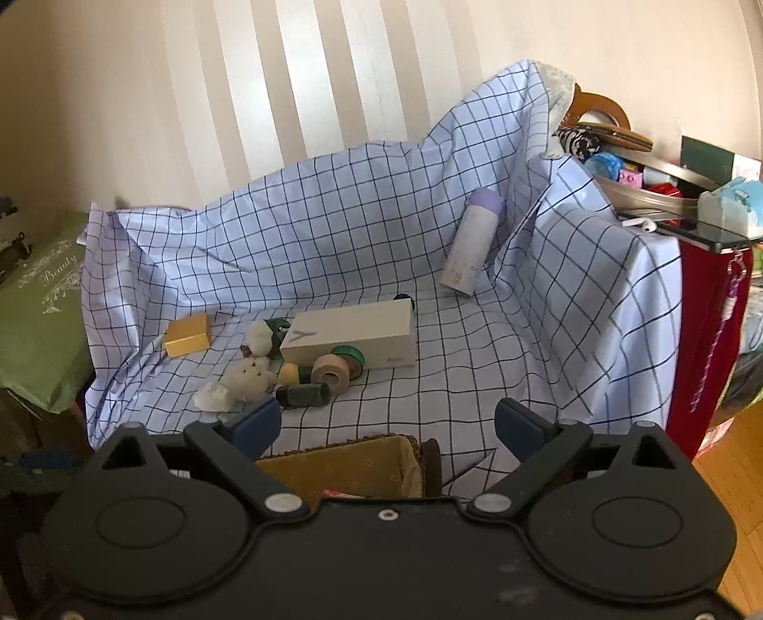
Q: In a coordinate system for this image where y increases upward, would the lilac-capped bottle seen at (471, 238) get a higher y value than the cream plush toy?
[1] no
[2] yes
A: [2]
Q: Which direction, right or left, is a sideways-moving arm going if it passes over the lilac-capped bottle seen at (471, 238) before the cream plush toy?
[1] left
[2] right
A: [1]
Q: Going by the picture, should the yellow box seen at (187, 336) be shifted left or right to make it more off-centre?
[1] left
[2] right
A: [1]
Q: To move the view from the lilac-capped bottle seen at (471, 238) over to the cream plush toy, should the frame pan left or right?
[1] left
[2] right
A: [1]
